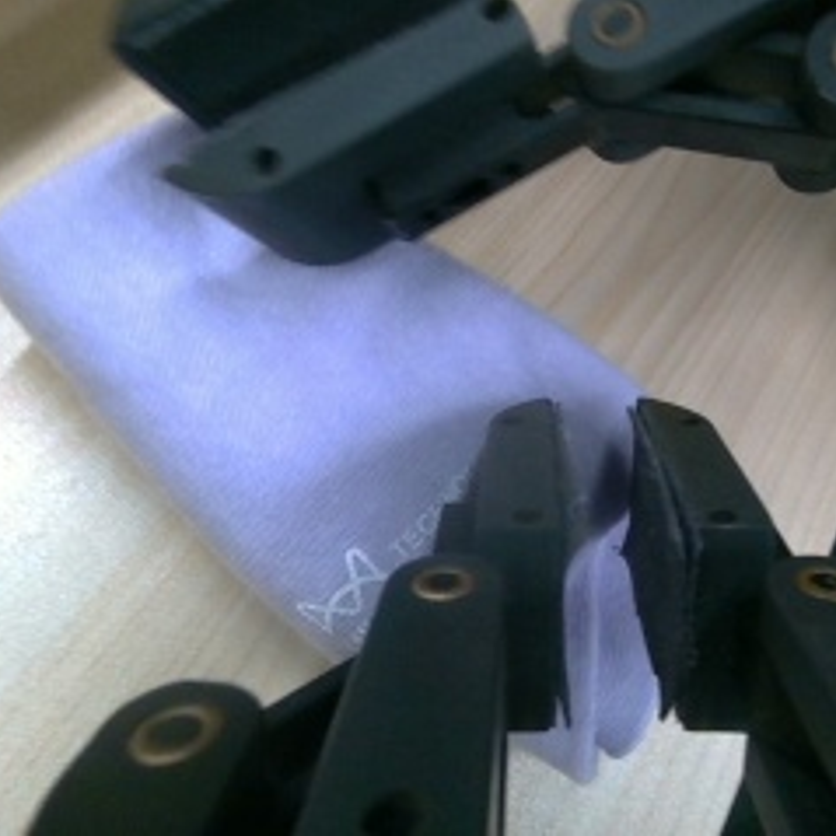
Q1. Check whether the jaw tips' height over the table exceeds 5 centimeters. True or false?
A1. false

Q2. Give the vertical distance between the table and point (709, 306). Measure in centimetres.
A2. It's 0.0 centimeters up.

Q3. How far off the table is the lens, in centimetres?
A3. It's 12.1 centimeters up.

